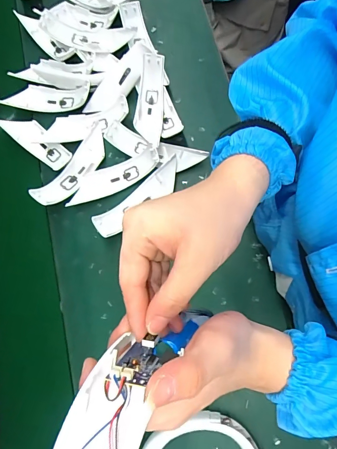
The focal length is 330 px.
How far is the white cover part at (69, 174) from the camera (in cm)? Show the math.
Opposite edges: (32, 198), (102, 129)
True span ≈ 17.5 cm
Apparent span = √((102 - 32)² + (198 - 129)²) = 98 px
Distance from the camera = focal length × true span / apparent span = 330 × 17.5 / 98 = 58.9 cm
